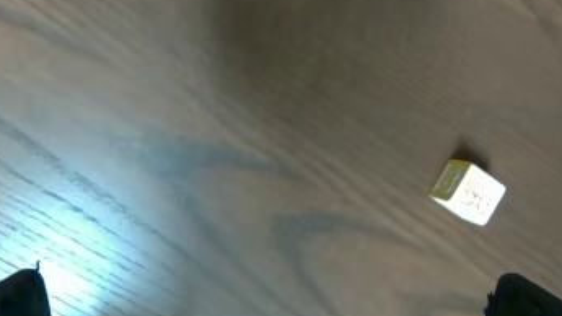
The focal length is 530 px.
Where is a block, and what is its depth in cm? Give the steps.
Location: (466, 193)
Edges: (442, 175), (493, 207)
Apparent span = √((493 - 442)² + (207 - 175)²) = 60 px
Real span ≈ 3.7 cm
Distance = focal length · real span / apparent span = 530 · 3.7 / 60 = 32.7 cm
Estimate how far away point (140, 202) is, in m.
0.330
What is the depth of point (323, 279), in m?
0.352
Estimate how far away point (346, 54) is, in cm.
35.6
